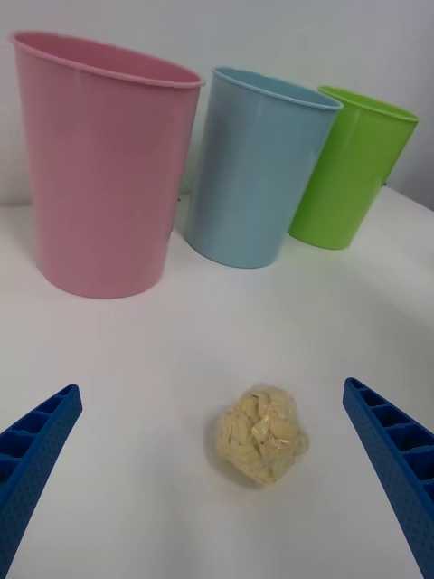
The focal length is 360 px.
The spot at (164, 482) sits 26 cm from the camera.
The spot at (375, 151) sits 51 cm from the camera.
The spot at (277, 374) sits 36 cm from the camera.
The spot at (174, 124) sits 31 cm from the camera.
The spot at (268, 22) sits 55 cm from the camera.
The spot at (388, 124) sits 49 cm from the camera.
